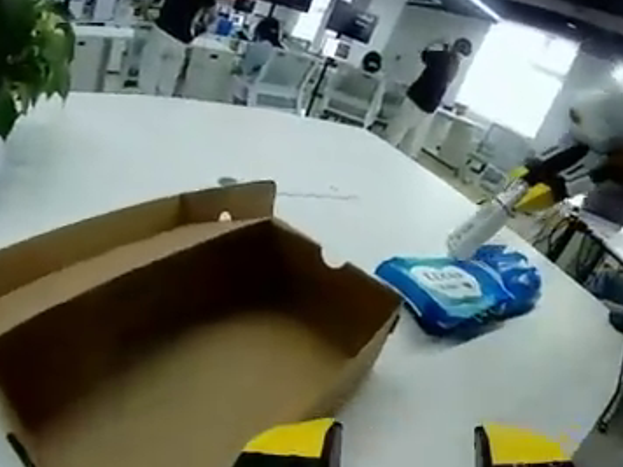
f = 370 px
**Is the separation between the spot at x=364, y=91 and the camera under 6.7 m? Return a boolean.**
True

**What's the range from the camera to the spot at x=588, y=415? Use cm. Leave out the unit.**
32.0

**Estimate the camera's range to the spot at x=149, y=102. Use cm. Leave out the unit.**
89.2

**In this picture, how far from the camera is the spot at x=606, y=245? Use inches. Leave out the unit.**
28.8

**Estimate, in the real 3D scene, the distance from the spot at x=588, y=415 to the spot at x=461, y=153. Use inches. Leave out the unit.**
164.8

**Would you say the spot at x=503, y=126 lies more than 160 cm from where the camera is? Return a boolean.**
True

